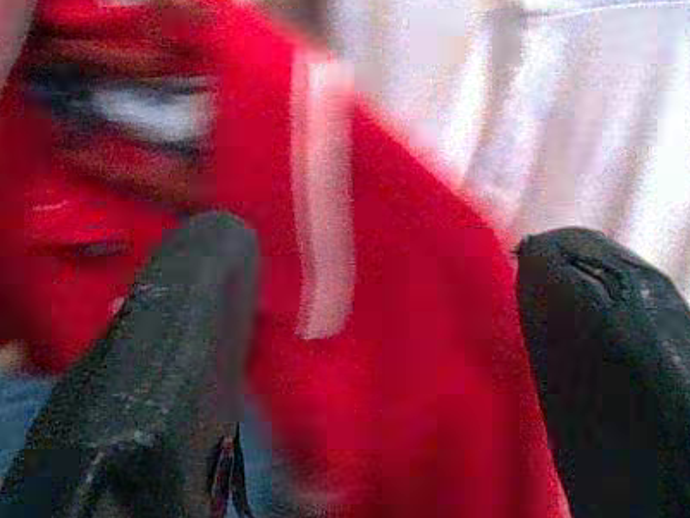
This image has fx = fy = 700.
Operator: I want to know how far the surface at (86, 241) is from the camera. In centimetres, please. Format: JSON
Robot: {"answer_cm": 31.2}
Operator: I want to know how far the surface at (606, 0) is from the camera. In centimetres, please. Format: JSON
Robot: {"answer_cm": 28.6}
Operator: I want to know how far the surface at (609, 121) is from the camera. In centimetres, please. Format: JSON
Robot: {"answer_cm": 32.5}
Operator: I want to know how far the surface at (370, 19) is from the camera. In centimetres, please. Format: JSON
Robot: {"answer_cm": 36.9}
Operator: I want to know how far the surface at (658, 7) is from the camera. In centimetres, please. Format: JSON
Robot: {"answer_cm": 27.9}
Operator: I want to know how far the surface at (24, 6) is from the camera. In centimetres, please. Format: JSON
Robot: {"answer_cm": 26.7}
